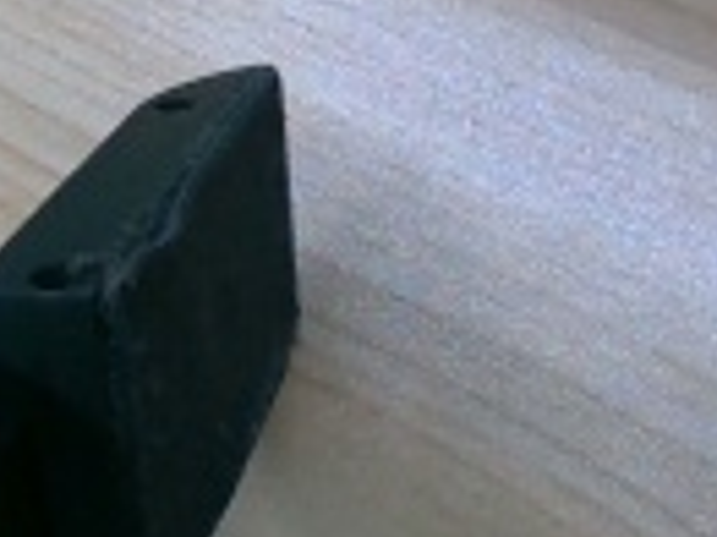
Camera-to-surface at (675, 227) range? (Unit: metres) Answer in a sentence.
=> The surface at (675, 227) sits about 0.107m away.
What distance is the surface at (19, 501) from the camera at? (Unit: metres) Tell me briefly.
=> Around 0.072m.
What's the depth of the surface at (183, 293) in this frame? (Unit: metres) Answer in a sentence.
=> It's about 0.076m away.
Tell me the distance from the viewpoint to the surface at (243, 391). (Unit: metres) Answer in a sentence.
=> The surface at (243, 391) sits about 0.086m away.
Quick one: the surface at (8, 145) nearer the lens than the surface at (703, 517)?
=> Nope
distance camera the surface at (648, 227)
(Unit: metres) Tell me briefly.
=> Somewhere near 0.108m.
